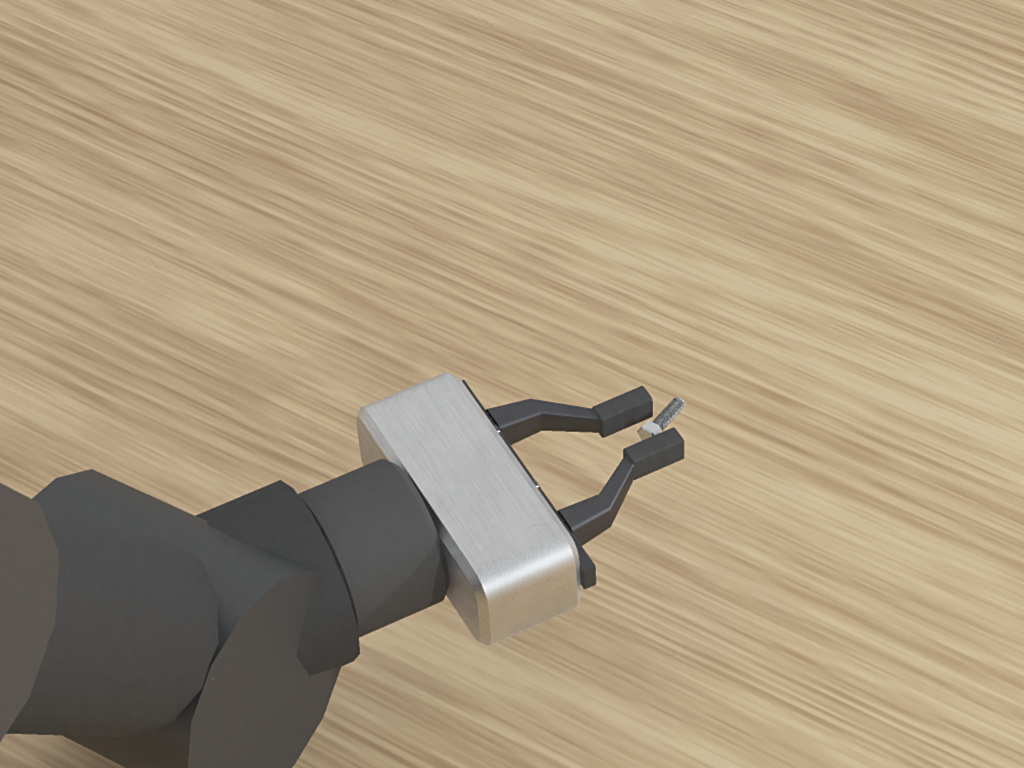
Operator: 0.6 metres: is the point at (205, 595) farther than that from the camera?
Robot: yes
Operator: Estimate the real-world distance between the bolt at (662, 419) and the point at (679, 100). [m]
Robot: 0.40
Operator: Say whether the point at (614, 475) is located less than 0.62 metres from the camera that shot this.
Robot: no
